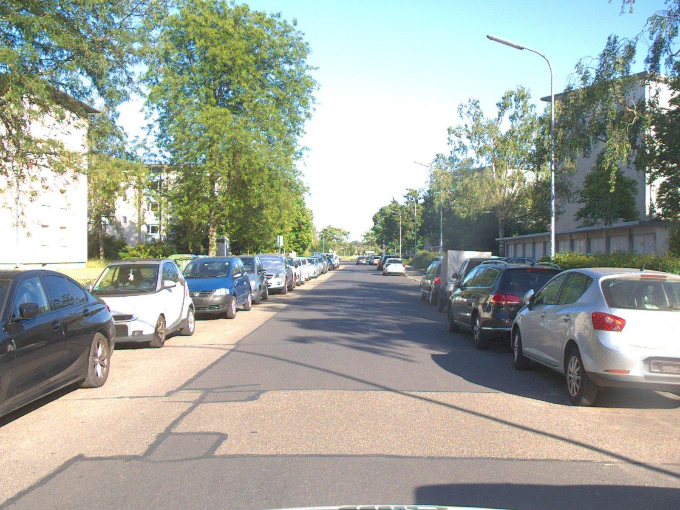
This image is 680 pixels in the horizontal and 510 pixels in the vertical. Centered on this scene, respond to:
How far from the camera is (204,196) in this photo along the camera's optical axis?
55.7 m

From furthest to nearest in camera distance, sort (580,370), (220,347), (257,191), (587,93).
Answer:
(257,191)
(587,93)
(220,347)
(580,370)

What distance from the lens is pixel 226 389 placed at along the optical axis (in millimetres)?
8193

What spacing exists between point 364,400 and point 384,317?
9975 millimetres

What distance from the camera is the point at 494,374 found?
9125mm

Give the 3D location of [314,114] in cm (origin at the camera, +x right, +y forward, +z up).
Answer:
(-222, 5962, 1160)

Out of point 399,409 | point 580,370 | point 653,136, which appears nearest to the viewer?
point 399,409

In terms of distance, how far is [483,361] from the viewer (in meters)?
10.3

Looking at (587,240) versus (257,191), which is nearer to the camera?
(587,240)

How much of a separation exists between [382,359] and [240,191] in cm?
5494

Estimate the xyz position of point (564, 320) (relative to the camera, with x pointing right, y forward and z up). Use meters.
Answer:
(2.62, 7.93, -0.73)

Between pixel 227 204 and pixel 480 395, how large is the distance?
161ft

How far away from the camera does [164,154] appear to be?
5888 centimetres

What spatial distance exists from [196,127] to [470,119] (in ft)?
80.2

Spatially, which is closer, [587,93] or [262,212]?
[587,93]

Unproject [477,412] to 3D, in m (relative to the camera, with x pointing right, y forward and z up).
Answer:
(1.36, 6.80, -1.49)

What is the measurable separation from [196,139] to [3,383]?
54703 millimetres

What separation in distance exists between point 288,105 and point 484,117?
56.5 feet

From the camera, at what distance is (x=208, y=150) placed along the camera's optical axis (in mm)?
52113

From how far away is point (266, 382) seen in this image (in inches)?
334

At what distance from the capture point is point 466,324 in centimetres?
1335

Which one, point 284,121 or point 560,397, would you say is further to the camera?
point 284,121

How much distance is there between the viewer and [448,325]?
15886 mm
